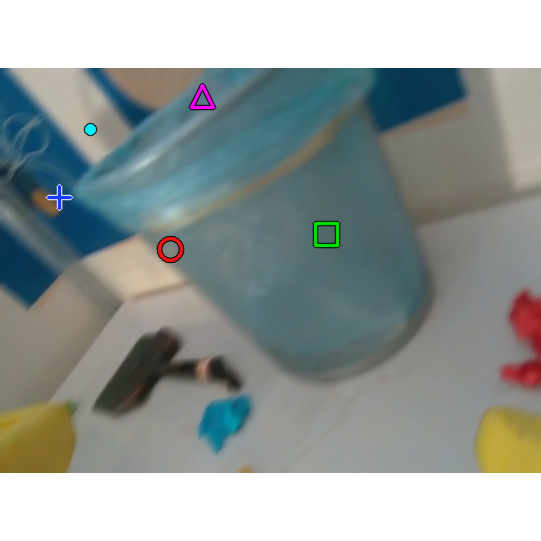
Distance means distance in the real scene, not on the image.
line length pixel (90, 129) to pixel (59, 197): 204 mm
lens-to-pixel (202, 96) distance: 414 mm
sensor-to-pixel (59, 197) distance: 765 mm
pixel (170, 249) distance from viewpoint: 318 mm
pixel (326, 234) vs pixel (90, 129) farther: pixel (90, 129)
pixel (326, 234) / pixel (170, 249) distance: 121 mm
